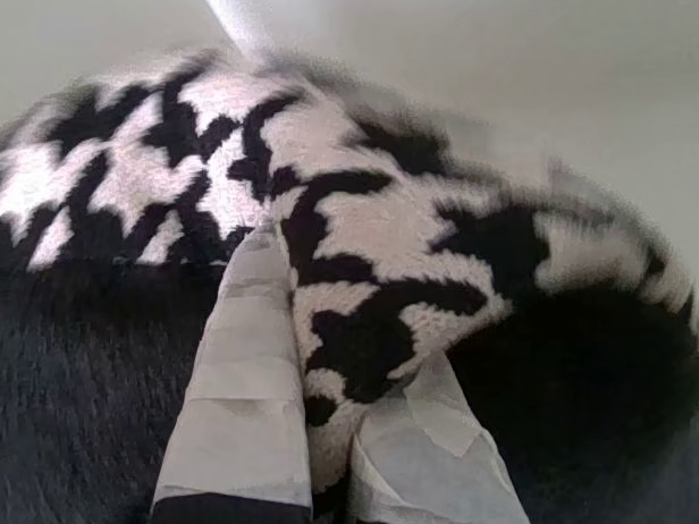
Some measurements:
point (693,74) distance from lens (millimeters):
413
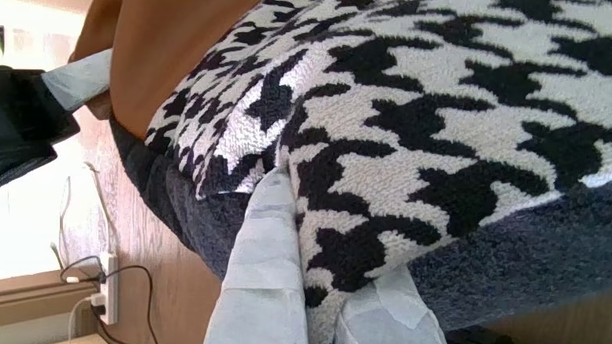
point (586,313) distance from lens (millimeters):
552
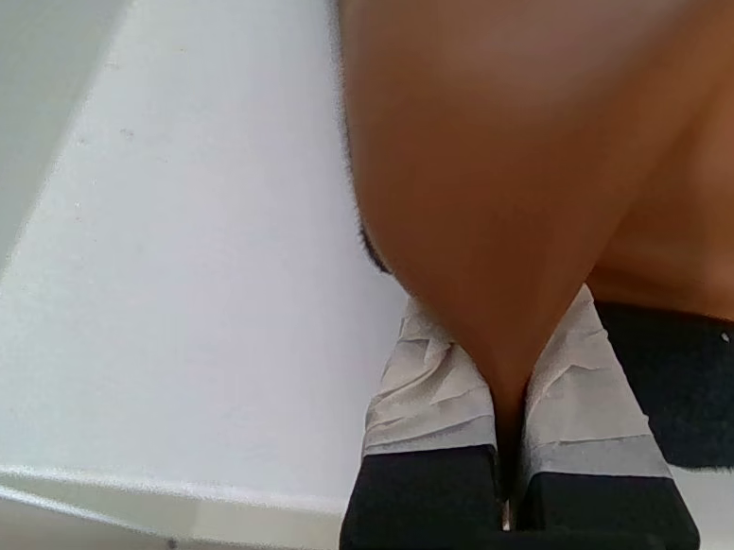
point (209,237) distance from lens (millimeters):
247
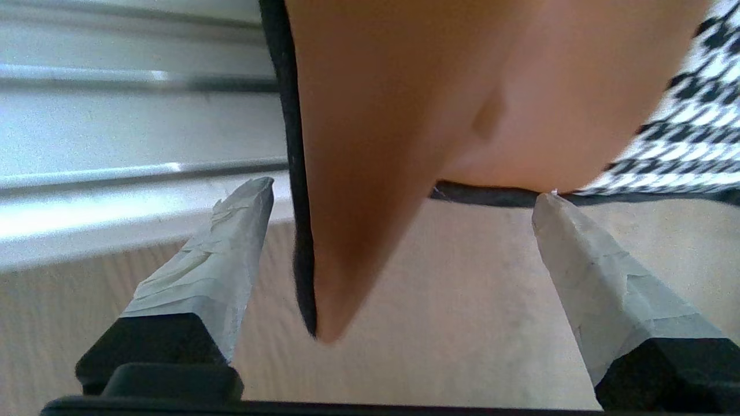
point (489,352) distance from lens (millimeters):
430
